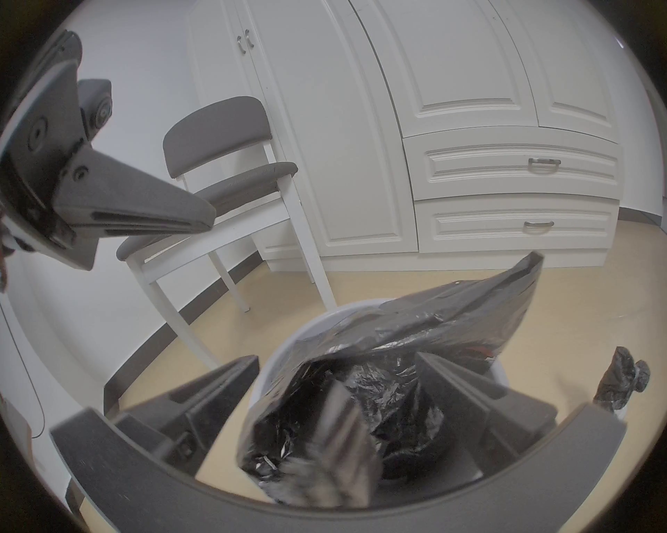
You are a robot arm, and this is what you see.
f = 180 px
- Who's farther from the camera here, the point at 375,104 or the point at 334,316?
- The point at 375,104.
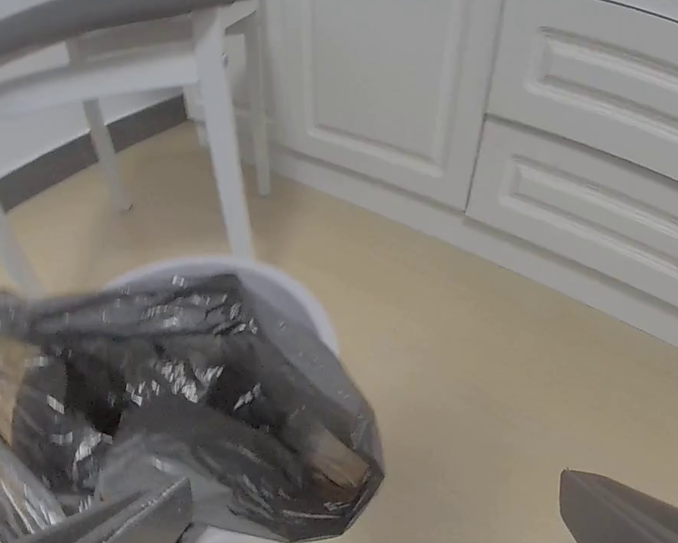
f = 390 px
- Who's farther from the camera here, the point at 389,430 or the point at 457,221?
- The point at 457,221.
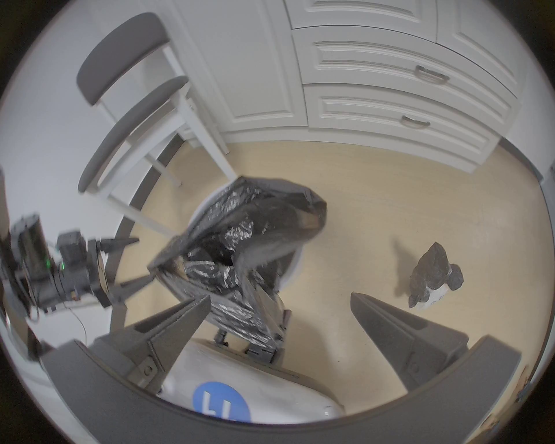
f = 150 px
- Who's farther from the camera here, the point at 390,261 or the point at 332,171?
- The point at 332,171.
